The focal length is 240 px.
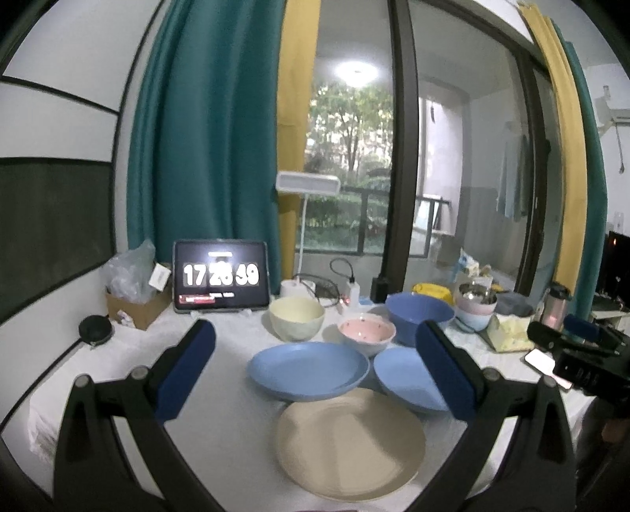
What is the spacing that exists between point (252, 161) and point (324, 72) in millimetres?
431

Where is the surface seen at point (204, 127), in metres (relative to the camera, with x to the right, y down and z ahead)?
(-0.280, -0.327, 0.516)

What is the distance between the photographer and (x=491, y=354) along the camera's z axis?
40.5 cm

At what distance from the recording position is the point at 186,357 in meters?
0.078

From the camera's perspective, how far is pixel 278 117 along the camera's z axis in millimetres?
527

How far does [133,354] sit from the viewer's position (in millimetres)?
334

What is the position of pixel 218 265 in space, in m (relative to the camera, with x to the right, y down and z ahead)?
(-0.237, 0.027, 0.571)

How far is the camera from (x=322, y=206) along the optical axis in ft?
2.525

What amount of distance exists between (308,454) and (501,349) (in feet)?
1.529

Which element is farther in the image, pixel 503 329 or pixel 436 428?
pixel 503 329

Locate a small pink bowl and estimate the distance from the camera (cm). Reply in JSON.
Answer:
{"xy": [367, 334], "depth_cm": 50.2}

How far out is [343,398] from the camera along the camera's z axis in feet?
1.051

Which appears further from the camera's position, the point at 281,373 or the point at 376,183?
the point at 376,183

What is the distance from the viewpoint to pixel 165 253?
616mm

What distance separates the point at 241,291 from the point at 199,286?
0.348ft

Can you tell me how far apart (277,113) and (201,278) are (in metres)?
0.449

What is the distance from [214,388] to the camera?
12.48 inches

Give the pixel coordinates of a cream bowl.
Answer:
(297, 317)

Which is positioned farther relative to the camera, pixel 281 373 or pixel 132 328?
pixel 132 328

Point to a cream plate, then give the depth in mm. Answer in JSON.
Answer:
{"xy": [350, 440], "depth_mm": 248}
